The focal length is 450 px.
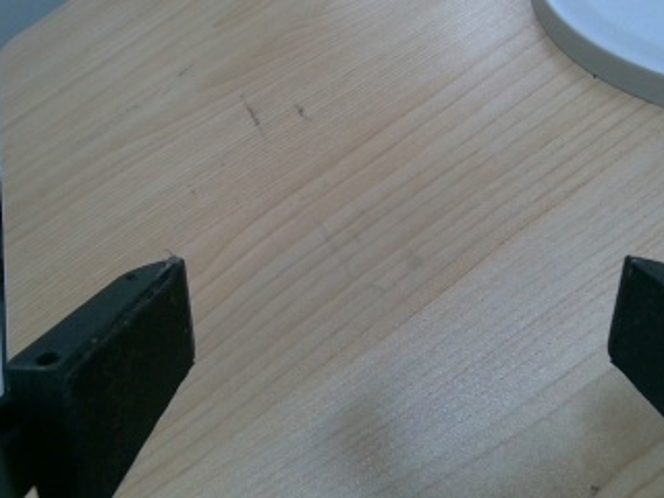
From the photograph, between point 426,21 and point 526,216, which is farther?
point 426,21

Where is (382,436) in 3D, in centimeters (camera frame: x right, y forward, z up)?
(1.5, 12.9, -5.4)

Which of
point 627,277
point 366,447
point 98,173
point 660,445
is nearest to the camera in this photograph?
point 627,277

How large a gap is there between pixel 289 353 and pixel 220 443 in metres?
0.035

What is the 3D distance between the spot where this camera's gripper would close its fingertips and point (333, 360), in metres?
0.048

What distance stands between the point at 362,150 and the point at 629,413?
0.424 ft

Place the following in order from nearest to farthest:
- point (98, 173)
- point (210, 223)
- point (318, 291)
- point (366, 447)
point (366, 447) < point (318, 291) < point (210, 223) < point (98, 173)

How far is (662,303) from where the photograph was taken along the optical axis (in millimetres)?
75

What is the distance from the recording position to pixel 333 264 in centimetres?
16.4

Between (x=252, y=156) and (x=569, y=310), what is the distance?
0.147 metres

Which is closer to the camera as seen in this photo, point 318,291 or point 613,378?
point 613,378

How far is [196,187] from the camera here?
213 millimetres

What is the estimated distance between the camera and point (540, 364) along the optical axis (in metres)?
0.124

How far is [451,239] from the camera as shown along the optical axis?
15.3 cm

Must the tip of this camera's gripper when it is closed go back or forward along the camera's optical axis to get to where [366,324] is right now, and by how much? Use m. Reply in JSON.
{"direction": "forward", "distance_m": 0.036}

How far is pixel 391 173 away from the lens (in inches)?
6.93

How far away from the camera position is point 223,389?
0.510 ft

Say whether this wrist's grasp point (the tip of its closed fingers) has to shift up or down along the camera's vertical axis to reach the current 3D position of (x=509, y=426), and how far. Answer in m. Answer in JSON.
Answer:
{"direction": "down", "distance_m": 0.041}

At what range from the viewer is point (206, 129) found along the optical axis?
0.759ft

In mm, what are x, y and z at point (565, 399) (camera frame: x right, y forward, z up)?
(62, 117, -40)

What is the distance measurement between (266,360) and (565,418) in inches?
3.66

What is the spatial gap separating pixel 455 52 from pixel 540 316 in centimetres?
12.6

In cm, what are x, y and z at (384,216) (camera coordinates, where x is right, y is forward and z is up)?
(2.0, 16.7, 1.2)

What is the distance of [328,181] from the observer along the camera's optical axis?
185 mm

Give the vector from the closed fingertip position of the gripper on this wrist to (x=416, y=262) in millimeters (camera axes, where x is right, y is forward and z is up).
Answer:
(14, 41, 2)

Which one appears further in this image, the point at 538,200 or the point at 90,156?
the point at 90,156

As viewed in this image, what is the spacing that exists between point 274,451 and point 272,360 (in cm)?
2.9
